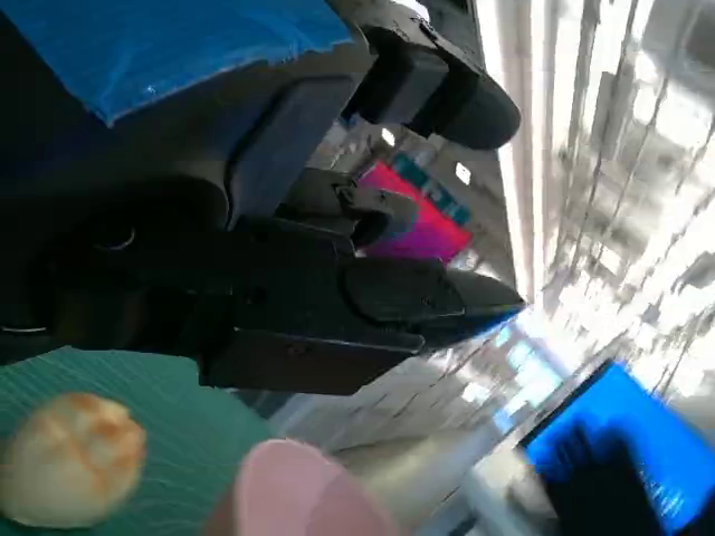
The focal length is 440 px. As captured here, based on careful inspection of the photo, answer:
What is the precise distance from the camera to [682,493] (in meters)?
1.031

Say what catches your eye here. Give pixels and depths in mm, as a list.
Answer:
- round roll (69, 458): 235 mm

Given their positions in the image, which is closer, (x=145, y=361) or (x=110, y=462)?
(x=110, y=462)

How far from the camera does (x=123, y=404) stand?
35.6 cm

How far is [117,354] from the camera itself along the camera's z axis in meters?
0.399

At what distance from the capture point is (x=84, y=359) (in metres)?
0.359

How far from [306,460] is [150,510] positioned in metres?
0.111

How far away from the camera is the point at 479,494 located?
1011 millimetres

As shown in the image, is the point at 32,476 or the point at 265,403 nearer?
the point at 32,476

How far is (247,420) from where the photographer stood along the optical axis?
1.651 ft

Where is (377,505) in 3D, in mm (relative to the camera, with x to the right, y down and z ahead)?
(17, 193, 359)

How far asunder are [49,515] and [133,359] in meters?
0.198

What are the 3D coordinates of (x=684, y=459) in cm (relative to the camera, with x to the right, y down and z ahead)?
(79.1, 45.5, 104.6)

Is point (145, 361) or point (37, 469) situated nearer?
point (37, 469)

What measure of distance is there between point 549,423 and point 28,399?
111.6 centimetres

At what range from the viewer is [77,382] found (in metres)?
0.333

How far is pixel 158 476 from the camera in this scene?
0.329 meters

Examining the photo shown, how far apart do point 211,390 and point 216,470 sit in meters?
0.117
